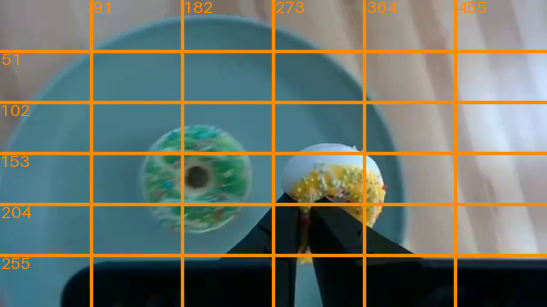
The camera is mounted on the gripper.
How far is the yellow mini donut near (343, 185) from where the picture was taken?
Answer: about 96 mm
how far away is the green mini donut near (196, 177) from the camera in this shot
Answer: about 133 mm
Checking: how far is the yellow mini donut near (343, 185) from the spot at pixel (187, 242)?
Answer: about 93 mm
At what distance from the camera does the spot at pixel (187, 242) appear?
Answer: about 146 mm
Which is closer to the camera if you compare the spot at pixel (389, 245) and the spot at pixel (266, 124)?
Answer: the spot at pixel (389, 245)
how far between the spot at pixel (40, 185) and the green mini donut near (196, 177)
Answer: about 70 mm
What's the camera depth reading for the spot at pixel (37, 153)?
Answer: about 124 mm
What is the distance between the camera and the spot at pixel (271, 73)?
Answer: about 149 mm
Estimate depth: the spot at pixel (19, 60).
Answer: about 130 mm
